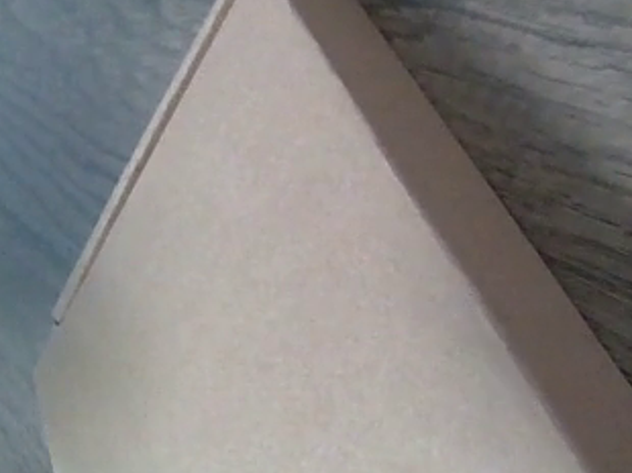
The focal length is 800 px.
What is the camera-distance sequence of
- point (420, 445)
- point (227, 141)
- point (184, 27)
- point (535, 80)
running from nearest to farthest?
point (420, 445) → point (535, 80) → point (227, 141) → point (184, 27)

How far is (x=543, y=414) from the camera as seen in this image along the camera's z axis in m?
0.116

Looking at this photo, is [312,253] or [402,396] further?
[312,253]

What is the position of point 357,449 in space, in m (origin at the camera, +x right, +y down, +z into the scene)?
(0.008, 0.039, 0.146)

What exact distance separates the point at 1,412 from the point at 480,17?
30.3cm

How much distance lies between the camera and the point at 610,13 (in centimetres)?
14.5

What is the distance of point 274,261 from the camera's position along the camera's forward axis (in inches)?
6.67

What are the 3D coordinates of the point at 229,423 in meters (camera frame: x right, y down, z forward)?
(-0.019, 0.041, 0.179)

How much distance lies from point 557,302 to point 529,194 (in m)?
0.025

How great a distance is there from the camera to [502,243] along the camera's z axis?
5.80 inches

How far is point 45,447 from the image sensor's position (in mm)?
341

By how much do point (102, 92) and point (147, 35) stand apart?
36 mm

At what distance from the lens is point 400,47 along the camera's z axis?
189mm

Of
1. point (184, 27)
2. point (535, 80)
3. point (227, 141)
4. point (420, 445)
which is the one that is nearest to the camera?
point (420, 445)

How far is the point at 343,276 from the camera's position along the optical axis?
0.152 metres

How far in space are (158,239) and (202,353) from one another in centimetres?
3.5

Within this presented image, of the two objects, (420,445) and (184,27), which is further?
(184,27)

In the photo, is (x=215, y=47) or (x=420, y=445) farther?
(x=215, y=47)

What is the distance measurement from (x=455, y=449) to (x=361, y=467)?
2.3cm

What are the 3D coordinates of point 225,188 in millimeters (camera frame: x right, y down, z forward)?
(-20, -11, 186)

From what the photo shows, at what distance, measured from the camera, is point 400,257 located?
14.1 centimetres

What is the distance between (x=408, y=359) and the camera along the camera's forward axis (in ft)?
0.451

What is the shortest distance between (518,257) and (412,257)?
0.023 meters
